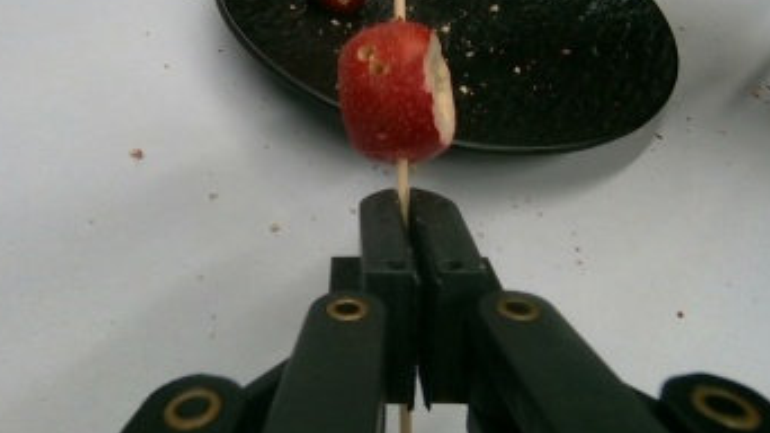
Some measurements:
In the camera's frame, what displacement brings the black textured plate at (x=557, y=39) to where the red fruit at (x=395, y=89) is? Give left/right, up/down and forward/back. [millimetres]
left by 88 / down by 57 / back by 143
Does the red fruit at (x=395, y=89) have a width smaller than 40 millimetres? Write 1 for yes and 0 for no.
1
